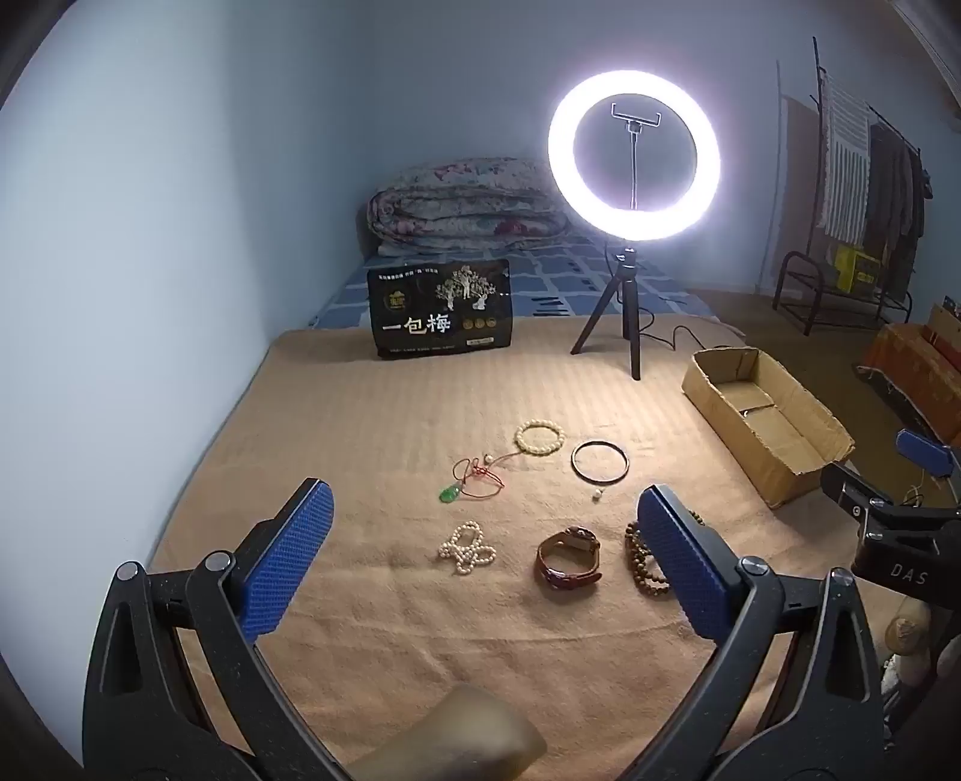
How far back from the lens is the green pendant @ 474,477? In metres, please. Roughly 0.401 m
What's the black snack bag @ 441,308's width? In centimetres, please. Roughly 15.1 cm
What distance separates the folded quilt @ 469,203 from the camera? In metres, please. Roughly 1.142 m
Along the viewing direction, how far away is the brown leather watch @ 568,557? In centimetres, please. Roughly 31.0 cm
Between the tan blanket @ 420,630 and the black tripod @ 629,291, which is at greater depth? The black tripod
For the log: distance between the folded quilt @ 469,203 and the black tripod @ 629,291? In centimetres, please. Roughly 80.4 cm
